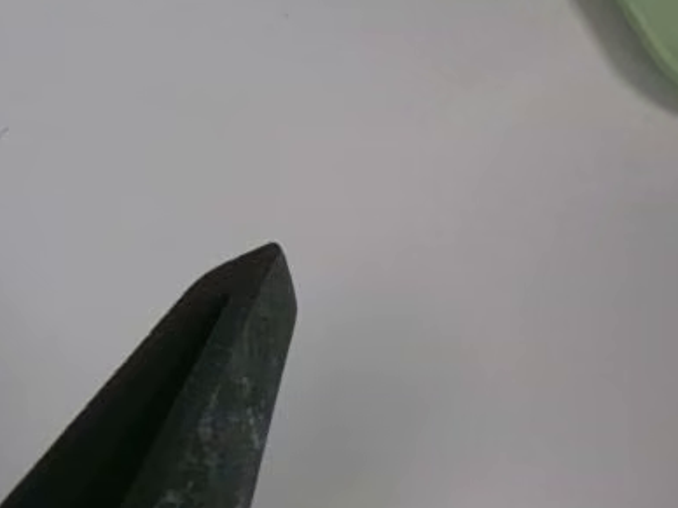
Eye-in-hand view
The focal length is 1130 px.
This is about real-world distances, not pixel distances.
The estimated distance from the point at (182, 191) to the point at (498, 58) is 0.083 m.
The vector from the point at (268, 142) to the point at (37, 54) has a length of 0.058 m.
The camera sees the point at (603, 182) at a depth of 0.277 m.
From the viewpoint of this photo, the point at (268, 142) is 0.289 m away.
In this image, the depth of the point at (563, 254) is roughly 0.276 m.
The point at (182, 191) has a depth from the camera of 0.290 m.
